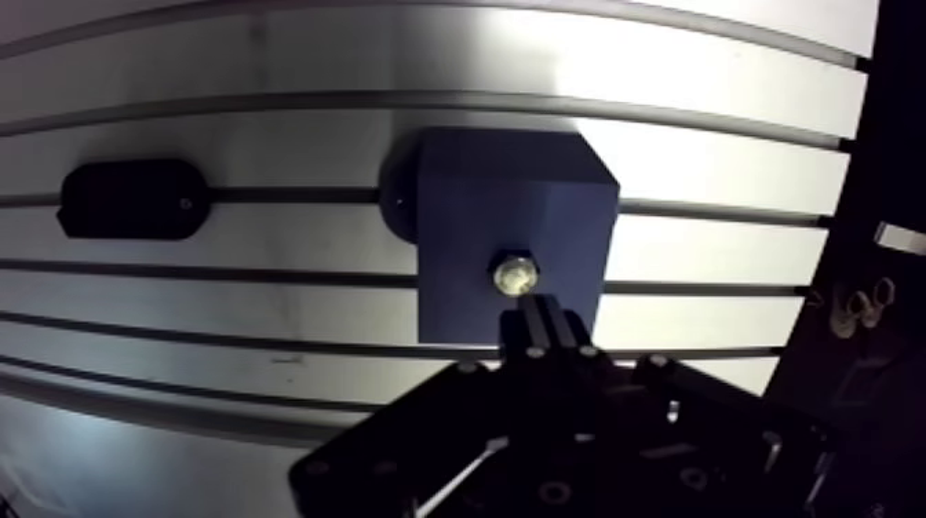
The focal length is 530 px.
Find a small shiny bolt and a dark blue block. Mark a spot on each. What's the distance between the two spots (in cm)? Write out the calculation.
Small shiny bolt: pixel (516, 276), depth ≈ 19.7 cm
Dark blue block: pixel (518, 188), depth ≈ 18.8 cm
Difference in the image plane ≈ 3.2 cm
Depth difference = 19.7 − 18.8 = 0.9 cm
Total distance = √(difference in the image plane² + depth difference²) = √(3.2² + 0.9²) = 3.3 cm
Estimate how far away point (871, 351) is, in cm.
155.7
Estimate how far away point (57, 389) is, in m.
0.35
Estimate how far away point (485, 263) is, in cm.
20.2
